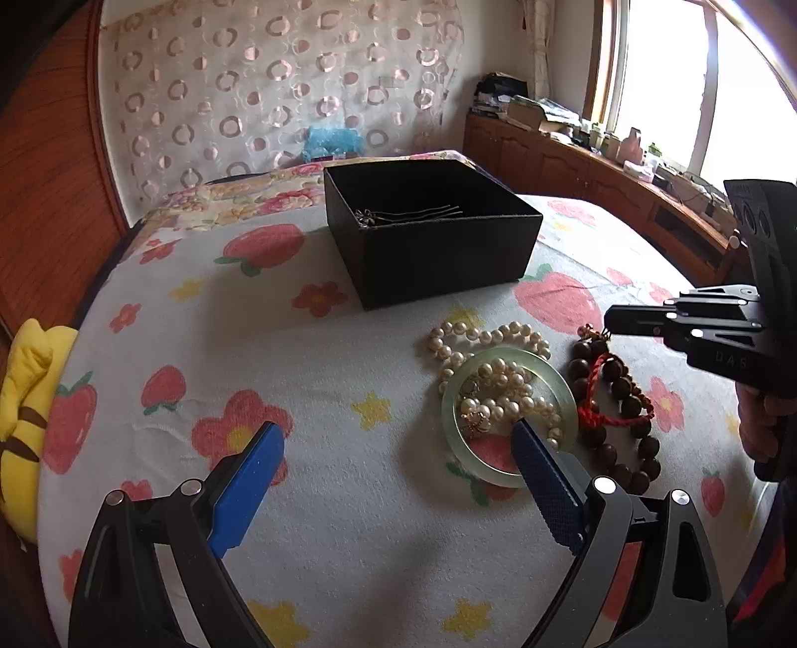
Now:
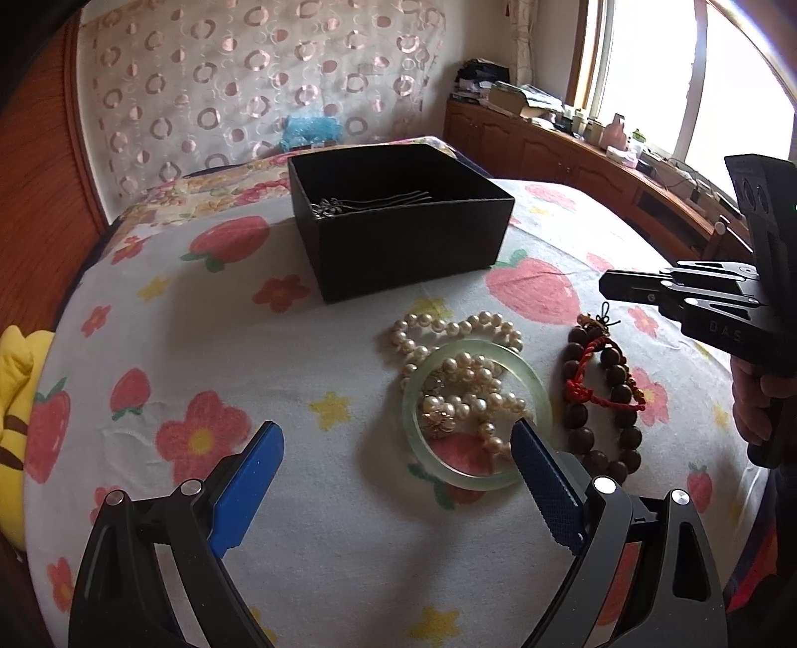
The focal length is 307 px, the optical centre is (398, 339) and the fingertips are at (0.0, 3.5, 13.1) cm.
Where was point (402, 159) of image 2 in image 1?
[433, 174]
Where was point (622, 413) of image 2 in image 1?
[634, 427]
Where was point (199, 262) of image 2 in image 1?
[233, 266]
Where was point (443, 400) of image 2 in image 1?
[479, 402]
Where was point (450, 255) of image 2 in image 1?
[482, 268]
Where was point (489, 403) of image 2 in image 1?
[521, 406]
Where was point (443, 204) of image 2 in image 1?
[477, 219]
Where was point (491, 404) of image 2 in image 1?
[523, 407]
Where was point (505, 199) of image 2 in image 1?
[534, 216]
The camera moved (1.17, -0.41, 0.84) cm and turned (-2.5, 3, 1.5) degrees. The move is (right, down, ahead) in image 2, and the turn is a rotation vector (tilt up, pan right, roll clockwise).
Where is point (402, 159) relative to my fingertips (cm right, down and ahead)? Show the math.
Match in image 1: (433, 174)
Lens distortion: too large to triangulate
Depth by eye ~ 24.2 cm
Right of the camera ~ 0.4 cm
Down from the camera ~ -16.1 cm
From the fingertips = (right, down, depth) - fingertips = (0.4, -16.1, 24.2) - (0.0, 3.5, 13.1) = (0.4, -19.6, 11.1) cm
If I closed now, would that point be between the fingertips? no
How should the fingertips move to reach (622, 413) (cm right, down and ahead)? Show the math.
Match in image 1: (634, 427)
Lens distortion: too large to triangulate
Depth by eye ~ 13.2 cm
Right of the camera ~ 12.3 cm
Down from the camera ~ 4.1 cm
From the fingertips = (right, down, depth) - fingertips = (12.3, 4.1, 13.2) - (0.0, 3.5, 13.1) = (12.3, 0.6, 0.1) cm
If I closed now, would that point be between the fingertips? no
